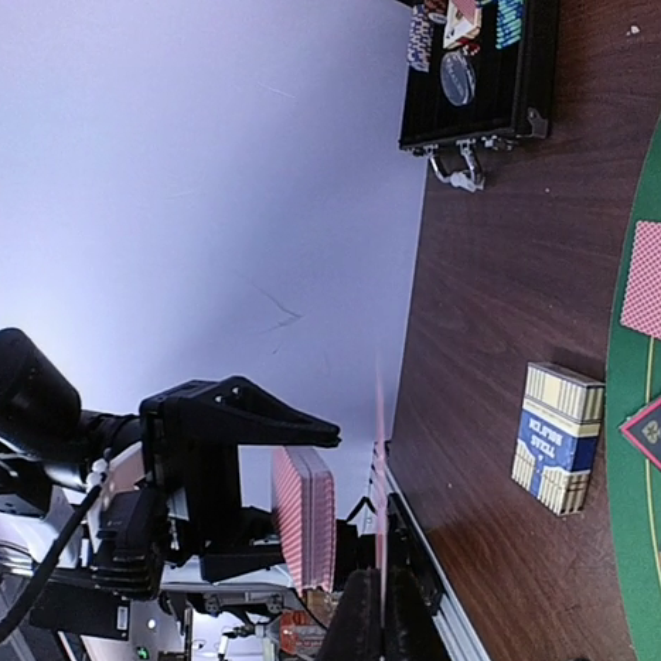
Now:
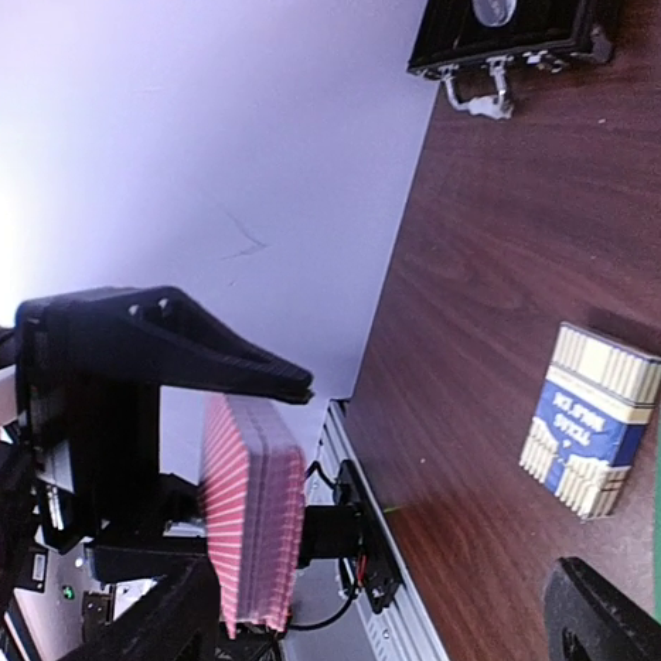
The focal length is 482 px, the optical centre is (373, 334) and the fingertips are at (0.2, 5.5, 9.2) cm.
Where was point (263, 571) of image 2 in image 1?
[317, 559]
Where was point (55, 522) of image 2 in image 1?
[174, 545]
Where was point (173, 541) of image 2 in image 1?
[258, 548]
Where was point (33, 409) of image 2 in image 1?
[157, 469]
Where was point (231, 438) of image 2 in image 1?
[290, 472]
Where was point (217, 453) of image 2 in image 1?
[282, 484]
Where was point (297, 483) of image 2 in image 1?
[331, 493]
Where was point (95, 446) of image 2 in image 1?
[199, 490]
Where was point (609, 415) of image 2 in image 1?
[565, 432]
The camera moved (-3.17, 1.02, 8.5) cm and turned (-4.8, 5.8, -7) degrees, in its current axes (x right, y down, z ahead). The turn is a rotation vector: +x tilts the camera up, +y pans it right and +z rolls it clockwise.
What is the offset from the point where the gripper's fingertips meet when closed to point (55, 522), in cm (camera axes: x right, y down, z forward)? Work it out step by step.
Same point in image 1: (174, 545)
Lens distortion: too large to triangulate
Estimated depth ≈ 15.0 cm
Right of the camera ≈ -12.5 cm
Down from the camera ≈ 7.4 cm
Offset = (right, down, depth) − fingertips = (-12.5, 7.4, 15.0) − (0.2, 5.5, 9.2) = (-12.7, 1.9, 5.8) cm
If I closed now, would that point be between the fingertips? no
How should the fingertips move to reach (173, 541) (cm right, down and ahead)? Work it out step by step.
Same point in image 1: (258, 548)
Lens distortion: large, but it mostly cancels out here
Corrected for the turn = (258, 548) rotated by (4.8, -5.8, 7) degrees = (187, 489)
Parallax in y = 489 − 541 = -52 px
Pixels from centre = 489 − 334 = 155 px
Depth = (focal length × move down − pixels from centre × move ahead) ÷ parallax = (482 × 1.02 − 155 × 8.5) ÷ (-52) = (491.64 − 1317.5) ÷ (-52) = -825.86 ÷ (-52) = 15.9 cm
Right of the camera ≈ -7.5 cm
Down from the camera ≈ 7.8 cm
Offset = (right, down, depth) − fingertips = (-7.5, 7.8, 15.9) − (0.2, 5.5, 9.2) = (-7.7, 2.3, 6.7) cm
If I closed now, would that point be between the fingertips? no
